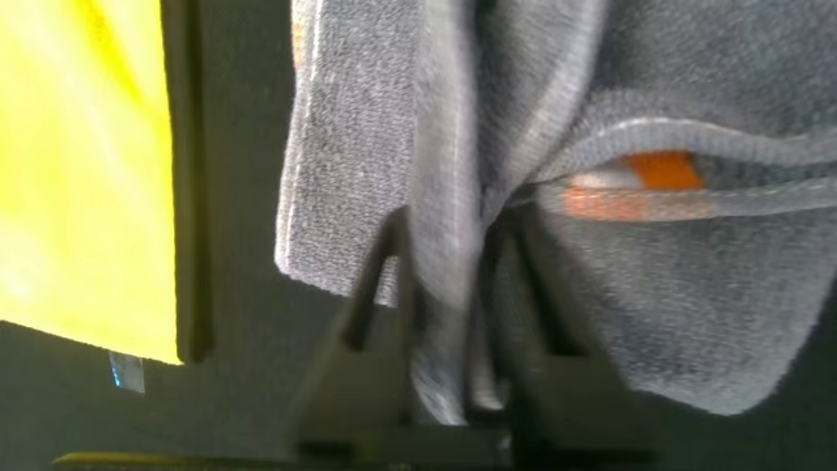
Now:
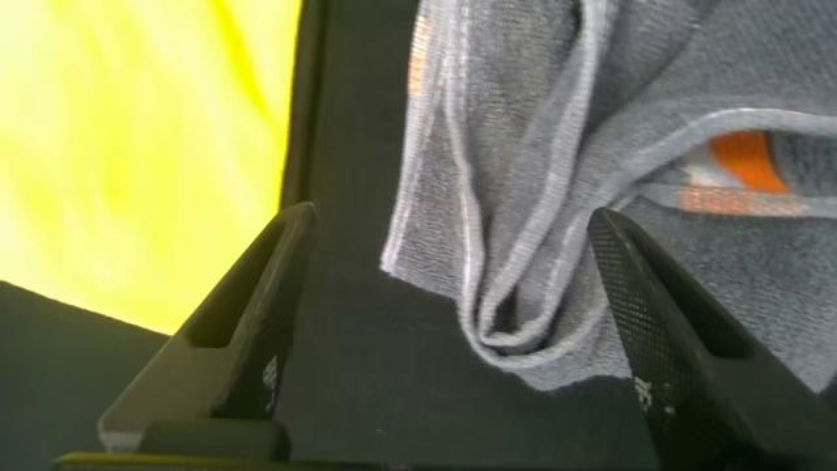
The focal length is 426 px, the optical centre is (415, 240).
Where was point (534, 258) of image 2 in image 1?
[433, 253]
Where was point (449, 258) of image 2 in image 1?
[345, 258]
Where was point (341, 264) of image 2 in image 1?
[245, 262]
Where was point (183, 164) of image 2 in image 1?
[70, 160]
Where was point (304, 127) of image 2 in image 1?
[186, 114]
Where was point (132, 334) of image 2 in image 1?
[56, 337]
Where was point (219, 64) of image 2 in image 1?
[85, 47]
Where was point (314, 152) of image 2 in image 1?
[201, 141]
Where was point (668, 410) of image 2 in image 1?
on the gripper
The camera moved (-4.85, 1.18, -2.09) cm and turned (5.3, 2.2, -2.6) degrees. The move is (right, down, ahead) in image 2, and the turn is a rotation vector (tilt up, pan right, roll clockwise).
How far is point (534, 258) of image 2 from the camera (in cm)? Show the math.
Match in image 1: (433, 253)
Lens distortion: small
Corrected for the turn = (433, 253) rotated by (-5.3, -2.2, 2.6) degrees = (415, 293)
Disparity in x = 415 - 534 = -119 px
Pixels from centre = 415 - 415 = 0 px
Depth = (focal length * move right - pixels from centre * move ahead) / disparity = (426 * (-4.85) - 0 * (-2.09)) / (-119) = (-2066.1 - 0) / (-119) = -2066.1 / (-119) = 17.4 cm
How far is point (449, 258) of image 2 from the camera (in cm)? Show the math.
Match in image 1: (345, 258)
Lens distortion: small
Corrected for the turn = (345, 258) rotated by (-5.3, -2.2, 2.6) degrees = (326, 294)
Disparity in x = 326 - 449 = -123 px
Pixels from centre = 326 - 415 = -89 px
Depth = (focal length * move right - pixels from centre * move ahead) / disparity = (426 * (-4.85) - (-89) * (-2.09)) / (-123) = (-2066.1 - 186.01) / (-123) = -2252.11 / (-123) = 18.3 cm
